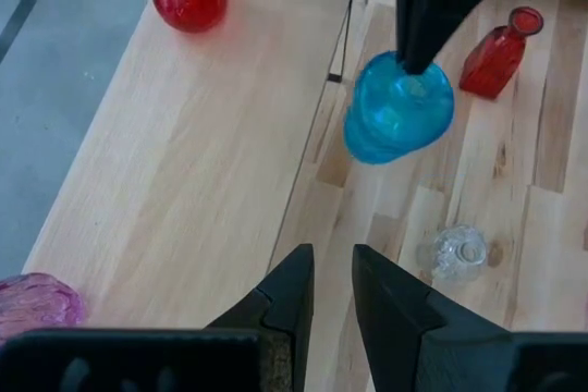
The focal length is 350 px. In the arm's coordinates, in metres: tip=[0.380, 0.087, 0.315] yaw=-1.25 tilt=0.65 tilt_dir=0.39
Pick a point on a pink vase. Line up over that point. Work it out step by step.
Pink vase: pixel (9, 316)
Where the gripper would land: (330, 295)
Gap right in the picture: about -0.206 m
Gap up in the picture: about -0.019 m
Picture right, in the arm's axes = (cos(yaw), sin(yaw)) = (cos(-1.25), sin(-1.25)) = (0.315, -0.949)
Picture up, in the arm's axes = (-sin(yaw), cos(yaw)) = (0.949, 0.315)
Move = gap right * picture right + gap up * picture up = -0.206 * (0.315, -0.949) + (-0.019) * (0.949, 0.315) = (-0.083, 0.190) m
Target = tip + move = (0.380, 0.087) + (-0.083, 0.190) = (0.297, 0.277) m
Distance to move = sqrt((-0.083)^2 + 0.190^2) = 0.207 m
Lined up to begin with (within 0.02 m)? 0.207 >= 0.02, so no
